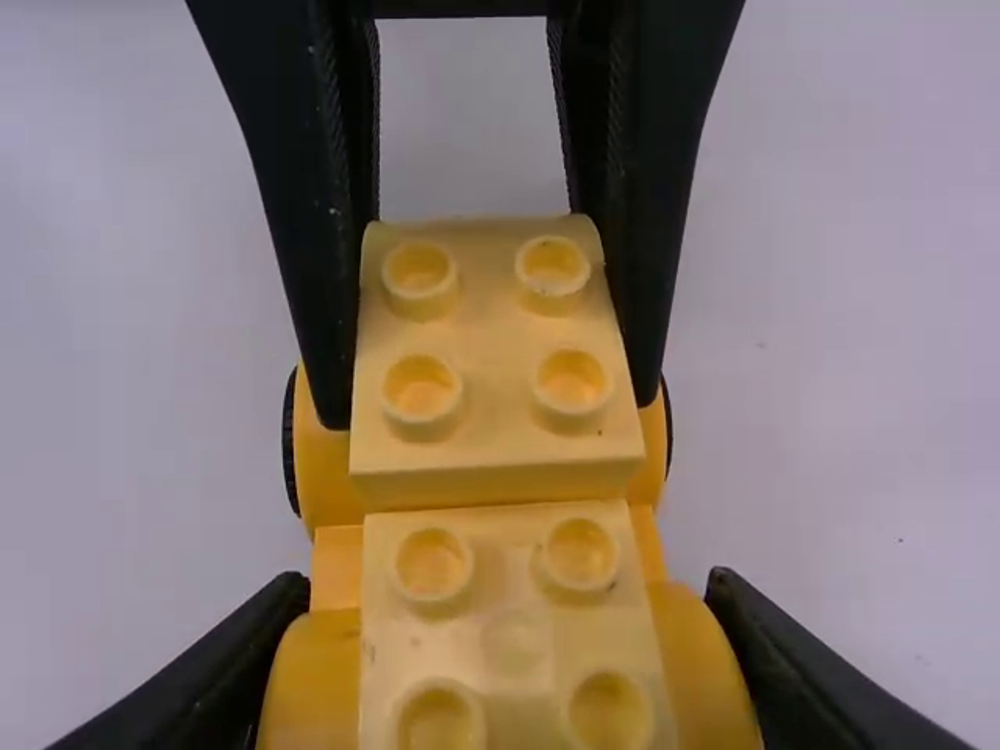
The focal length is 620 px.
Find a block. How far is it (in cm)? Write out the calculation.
Pixel: (508, 633)
Edge pixels: (361, 625), (653, 625)
Span in the image = 653 - 361 = 292 px
Actual span ≈ 3.1 cm
Distance from the camera = focal length * actual span / span in the image = 620 * 3.1 / 292 = 6.6 cm
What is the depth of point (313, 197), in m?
0.066
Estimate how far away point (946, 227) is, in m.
0.166
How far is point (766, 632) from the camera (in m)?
0.071
